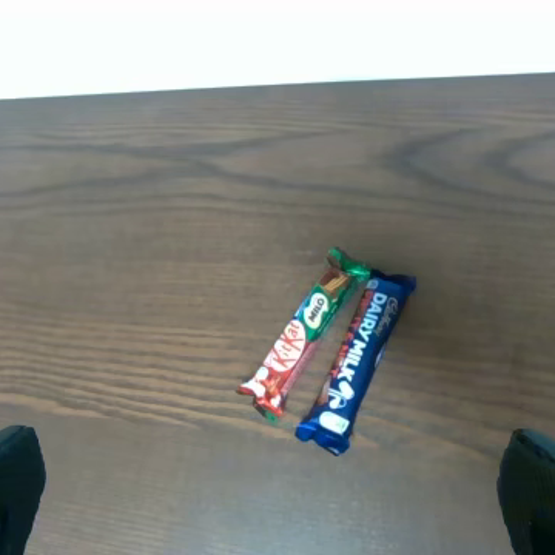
How much do the fingers need to go left or right to get in line with the blue chocolate bar seen at (326, 426)?

That's 1.7 inches right.

how far do I still have to push forward to be even with the blue chocolate bar seen at (326, 426)

Estimated 7.8 inches.

Please estimate how far the KitKat bar seen at (267, 386) lies ahead of the gripper tips along its pointing axis.

9.0 inches more.

